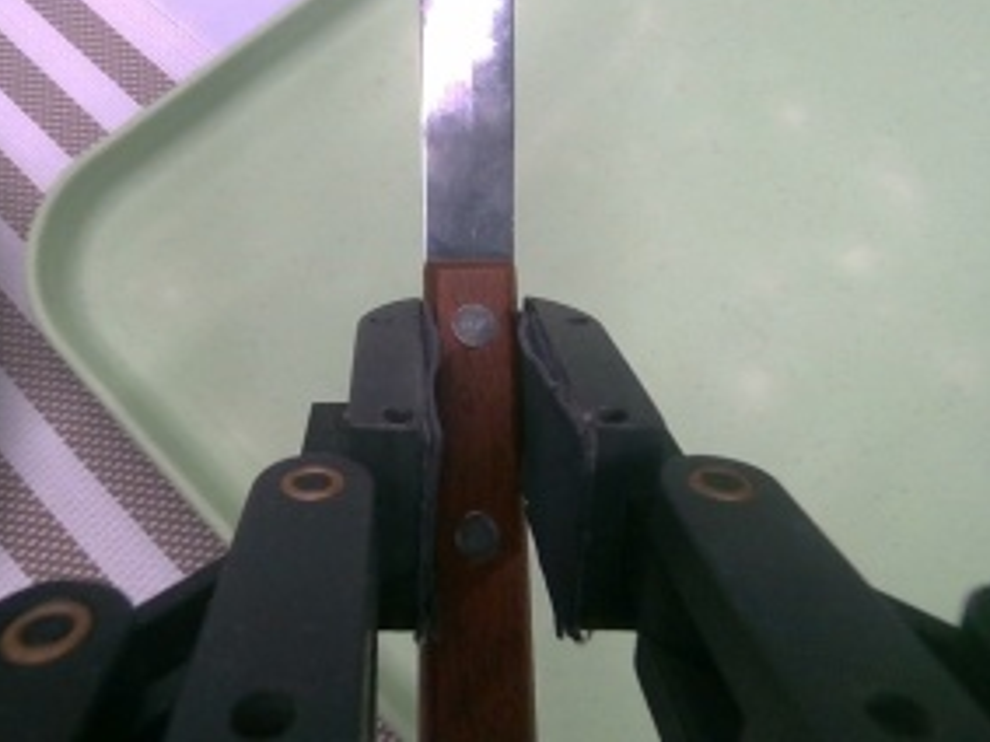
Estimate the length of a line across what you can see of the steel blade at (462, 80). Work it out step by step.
Physical size ≈ 1.1 cm
Edges: (425, 80), (512, 80)
Size in pixels = 512 − 425 = 87 px
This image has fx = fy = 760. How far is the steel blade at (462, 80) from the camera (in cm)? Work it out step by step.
Distance from the camera = focal length × physical size / size in pixels = 760 × 1.1 / 87 = 9.6 cm
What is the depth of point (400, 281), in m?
0.180
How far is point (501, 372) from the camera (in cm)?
9.2
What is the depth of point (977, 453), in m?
0.170
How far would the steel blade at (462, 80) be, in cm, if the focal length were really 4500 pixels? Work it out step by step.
Distance from the camera = focal length × physical size / size in pixels = 4500 × 1.1 / 87 = 56.9 cm
